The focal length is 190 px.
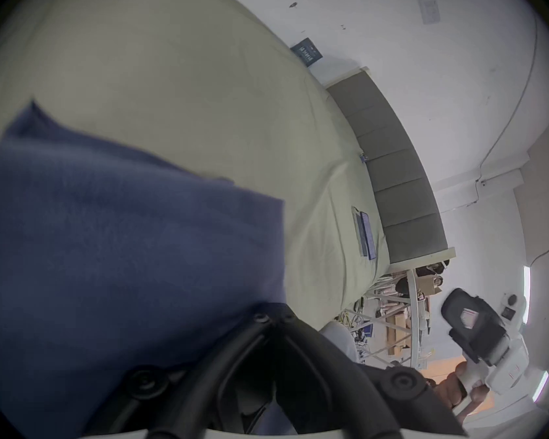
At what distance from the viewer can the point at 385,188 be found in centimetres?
64.5

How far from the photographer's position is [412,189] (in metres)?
0.583

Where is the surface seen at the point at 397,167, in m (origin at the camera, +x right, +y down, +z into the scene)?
(0.492, -0.212, 0.626)

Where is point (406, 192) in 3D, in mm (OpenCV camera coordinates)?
(506, -106, 597)

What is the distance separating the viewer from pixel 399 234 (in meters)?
0.593

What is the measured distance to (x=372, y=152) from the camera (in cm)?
68.9

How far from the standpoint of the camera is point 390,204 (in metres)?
0.627

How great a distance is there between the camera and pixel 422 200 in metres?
0.555

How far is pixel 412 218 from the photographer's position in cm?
57.1

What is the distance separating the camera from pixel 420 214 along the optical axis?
1.817ft

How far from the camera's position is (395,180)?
0.625m

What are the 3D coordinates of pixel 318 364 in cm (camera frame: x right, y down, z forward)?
(1.7, 5.5, 5.5)
